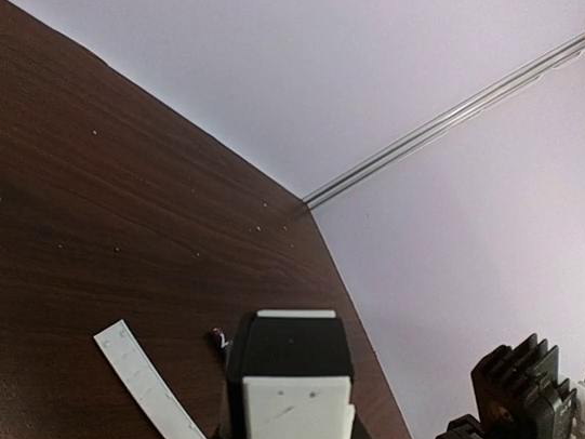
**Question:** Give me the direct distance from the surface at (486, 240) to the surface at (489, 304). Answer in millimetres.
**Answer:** That's roughly 142 millimetres.

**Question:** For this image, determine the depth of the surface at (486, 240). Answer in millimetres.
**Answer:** Around 732 millimetres.

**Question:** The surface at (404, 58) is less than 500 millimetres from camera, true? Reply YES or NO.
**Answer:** NO

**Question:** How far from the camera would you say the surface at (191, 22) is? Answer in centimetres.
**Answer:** 40.2 centimetres, roughly.

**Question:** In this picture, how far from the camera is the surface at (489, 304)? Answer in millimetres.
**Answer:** Its depth is about 692 millimetres.

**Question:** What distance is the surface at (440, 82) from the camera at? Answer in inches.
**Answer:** Its depth is about 28.0 inches.

